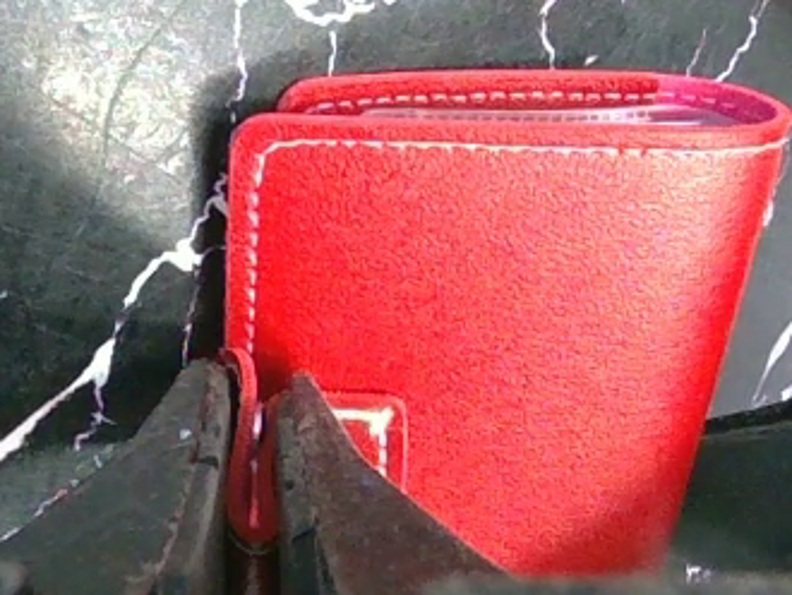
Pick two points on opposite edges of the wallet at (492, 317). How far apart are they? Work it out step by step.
Actual span ~ 7.3 cm
Endpoints: (225, 302), (728, 332)
Span in pixels = sqrt((728 - 225)**2 + (332 - 302)**2) = 504 px
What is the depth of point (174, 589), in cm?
7.4
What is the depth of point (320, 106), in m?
0.140
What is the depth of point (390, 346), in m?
0.145
